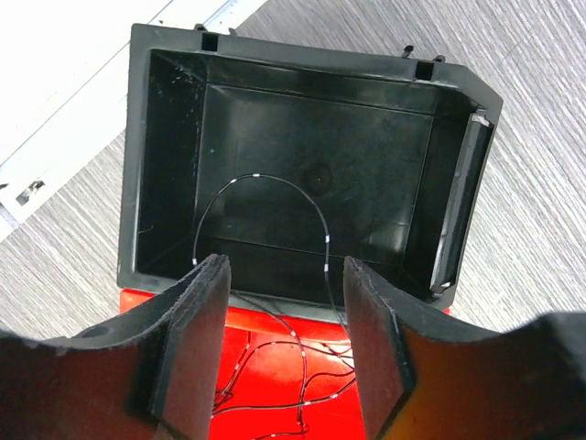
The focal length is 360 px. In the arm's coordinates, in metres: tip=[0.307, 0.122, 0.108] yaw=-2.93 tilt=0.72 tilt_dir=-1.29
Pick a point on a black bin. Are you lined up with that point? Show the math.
Black bin: at (383, 137)
Going straight down, the gripper lands at: (294, 227)
Offset right in the picture: about 0.055 m
Offset up in the picture: about 0.059 m
Picture right, in the arm's axes = (cos(yaw), sin(yaw)) = (cos(-2.93), sin(-2.93)) = (-0.978, -0.210)
Picture up, in the arm's axes = (-sin(yaw), cos(yaw)) = (0.210, -0.978)
Move = offset right * picture right + offset up * picture up = 0.055 * (-0.978, -0.210) + 0.059 * (0.210, -0.978) = (-0.041, -0.069) m
Target = tip + move = (0.307, 0.122) + (-0.041, -0.069) = (0.266, 0.053) m
Distance to move = sqrt((-0.041)^2 + (-0.069)^2) = 0.080 m
Lined up (within 0.02 m)? 0.080 >= 0.02, so no
